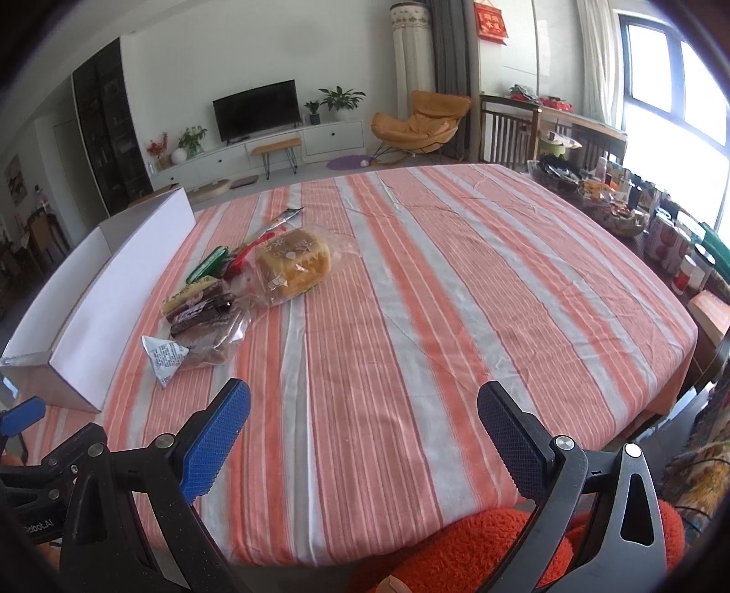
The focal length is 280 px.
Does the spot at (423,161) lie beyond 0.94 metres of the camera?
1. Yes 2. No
1
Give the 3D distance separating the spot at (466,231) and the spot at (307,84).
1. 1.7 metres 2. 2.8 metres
2
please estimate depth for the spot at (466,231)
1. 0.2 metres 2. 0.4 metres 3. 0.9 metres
2
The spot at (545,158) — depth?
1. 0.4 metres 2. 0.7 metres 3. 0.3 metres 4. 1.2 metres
2
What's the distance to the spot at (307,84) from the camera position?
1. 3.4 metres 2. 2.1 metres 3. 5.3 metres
2
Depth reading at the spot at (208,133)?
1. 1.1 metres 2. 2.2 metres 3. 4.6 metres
2
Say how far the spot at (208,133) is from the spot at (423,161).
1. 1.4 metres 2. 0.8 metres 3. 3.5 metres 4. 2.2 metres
4
